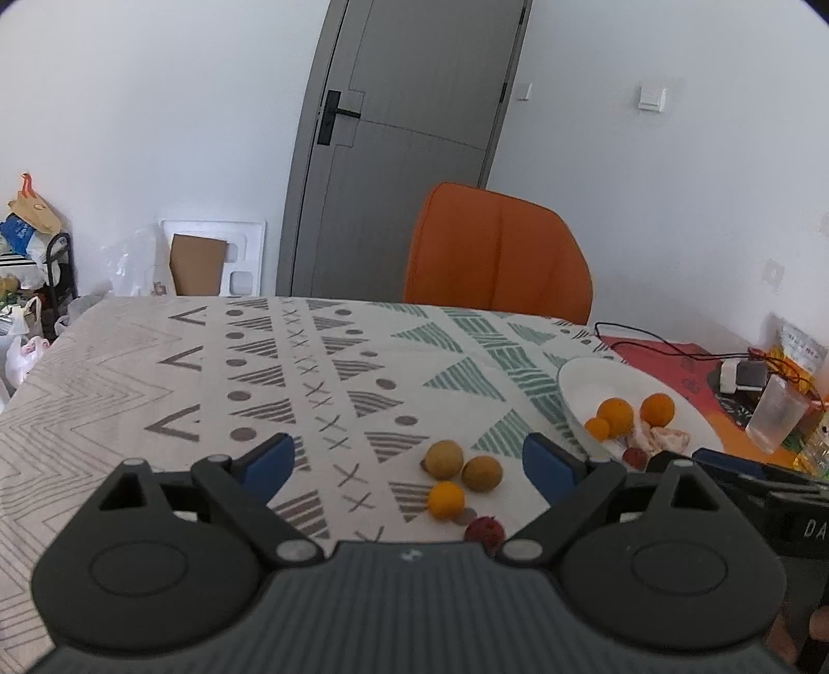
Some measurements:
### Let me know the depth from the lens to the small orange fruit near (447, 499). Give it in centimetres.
Roughly 21.8cm.

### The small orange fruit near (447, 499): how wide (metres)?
Roughly 0.023m.

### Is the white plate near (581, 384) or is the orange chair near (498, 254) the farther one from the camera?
The orange chair.

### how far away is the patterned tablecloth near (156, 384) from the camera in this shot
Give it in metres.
Roughly 0.256m.

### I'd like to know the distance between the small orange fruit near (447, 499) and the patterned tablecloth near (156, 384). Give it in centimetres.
Roughly 23.5cm.

